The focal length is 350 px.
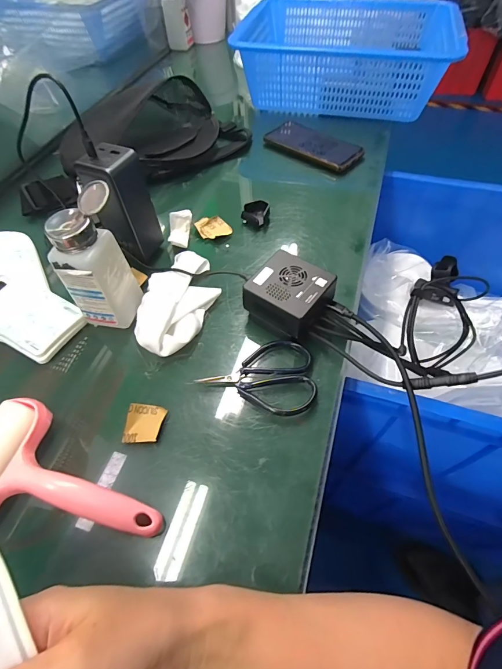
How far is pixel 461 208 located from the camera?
2.253ft

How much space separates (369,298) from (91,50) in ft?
3.009

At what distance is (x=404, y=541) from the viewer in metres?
0.855

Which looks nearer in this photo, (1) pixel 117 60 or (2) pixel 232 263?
(2) pixel 232 263

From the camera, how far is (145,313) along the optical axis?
15.35 inches

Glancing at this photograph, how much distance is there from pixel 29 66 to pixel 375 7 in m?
0.753

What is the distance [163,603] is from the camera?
184 millimetres

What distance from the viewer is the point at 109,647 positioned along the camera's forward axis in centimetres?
15.7

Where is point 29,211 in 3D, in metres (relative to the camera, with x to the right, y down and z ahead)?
(-0.343, -0.190, 0.536)

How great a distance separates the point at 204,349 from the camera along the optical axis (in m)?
0.383

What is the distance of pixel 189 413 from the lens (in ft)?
1.110

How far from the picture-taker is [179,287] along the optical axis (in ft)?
1.377

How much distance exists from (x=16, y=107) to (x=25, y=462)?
84.6cm

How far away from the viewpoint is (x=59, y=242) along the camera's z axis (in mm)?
315

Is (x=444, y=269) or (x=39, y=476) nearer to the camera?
(x=39, y=476)

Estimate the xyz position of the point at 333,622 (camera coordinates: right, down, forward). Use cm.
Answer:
(5.1, 17.9, 21.6)

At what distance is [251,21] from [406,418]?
87.4 cm

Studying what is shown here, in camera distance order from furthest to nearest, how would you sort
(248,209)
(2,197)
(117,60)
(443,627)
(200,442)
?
(117,60)
(2,197)
(248,209)
(200,442)
(443,627)

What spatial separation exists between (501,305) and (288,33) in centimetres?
74.4

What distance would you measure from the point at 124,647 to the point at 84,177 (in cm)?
40.0

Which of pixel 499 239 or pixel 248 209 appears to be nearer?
pixel 248 209

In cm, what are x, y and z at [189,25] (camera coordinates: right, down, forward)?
(-16.3, -81.4, 91.5)

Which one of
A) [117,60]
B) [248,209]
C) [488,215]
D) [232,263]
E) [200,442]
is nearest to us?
[200,442]
